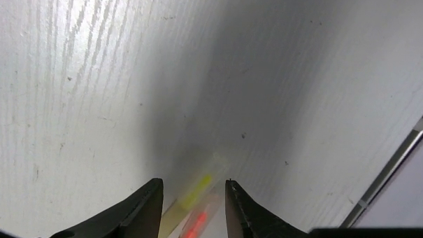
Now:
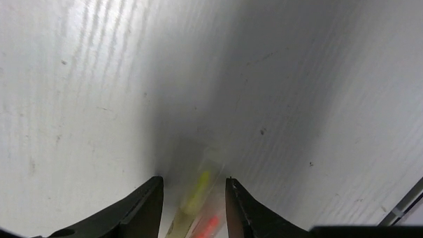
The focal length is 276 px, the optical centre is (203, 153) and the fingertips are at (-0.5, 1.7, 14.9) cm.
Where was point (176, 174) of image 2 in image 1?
[170, 175]
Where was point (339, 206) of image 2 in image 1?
[313, 199]
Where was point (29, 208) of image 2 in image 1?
[31, 213]
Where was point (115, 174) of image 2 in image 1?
[113, 178]
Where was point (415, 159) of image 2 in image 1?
[373, 155]
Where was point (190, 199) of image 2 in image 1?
[182, 197]
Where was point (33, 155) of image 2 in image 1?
[38, 162]
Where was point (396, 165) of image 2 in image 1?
[358, 161]
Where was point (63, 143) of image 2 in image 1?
[66, 150]
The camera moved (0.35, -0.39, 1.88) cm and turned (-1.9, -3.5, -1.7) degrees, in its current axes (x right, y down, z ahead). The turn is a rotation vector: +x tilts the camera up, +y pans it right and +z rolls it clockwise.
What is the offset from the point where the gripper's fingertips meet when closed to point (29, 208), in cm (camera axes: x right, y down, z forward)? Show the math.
Same point in image 1: (31, 213)
Lens distortion: small
With the camera's turn undone = (31, 213) rotated by (1.9, 3.5, 1.7) degrees = (53, 197)
Shift in x = 53 - 29 = 24 px
Pixels from centre = 53 - 203 = -150 px
Depth = (focal length * move right - pixels from centre * move ahead) / shift = (276 * 0.35 - (-150) * 1.88) / 24 = (96.6 - (-282)) / 24 = 378.6 / 24 = 15.8 cm
Right of the camera = (x - centre x) * depth / focal length = (29 - 203) * 15.8 / 276 = -10.0 cm
Down from the camera = (y - centre y) * depth / focal length = (208 - 153) * 15.8 / 276 = 3.1 cm
Offset = (right, down, depth) - fingertips = (-10.0, 3.1, 15.8) - (-0.5, 1.7, 14.9) = (-9.5, 1.4, 0.9) cm
Would the fingertips close on that exact spot? no
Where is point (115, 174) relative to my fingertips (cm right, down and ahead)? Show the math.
Same point in image 1: (113, 178)
Lens distortion: small
With the camera's turn undone = (113, 178) rotated by (1.9, 3.5, 1.7) degrees = (131, 166)
Shift in x = 131 - 115 = 16 px
Pixels from centre = 131 - 203 = -72 px
Depth = (focal length * move right - pixels from centre * move ahead) / shift = (276 * 0.35 - (-72) * 1.88) / 16 = (96.6 - (-135.36)) / 16 = 231.96 / 16 = 14.5 cm
Right of the camera = (x - centre x) * depth / focal length = (115 - 203) * 14.5 / 276 = -4.6 cm
Down from the camera = (y - centre y) * depth / focal length = (174 - 153) * 14.5 / 276 = 1.1 cm
Offset = (right, down, depth) - fingertips = (-4.6, 1.1, 14.5) - (-0.5, 1.7, 14.9) = (-4.1, -0.6, -0.4) cm
Would the fingertips close on that exact spot? maybe
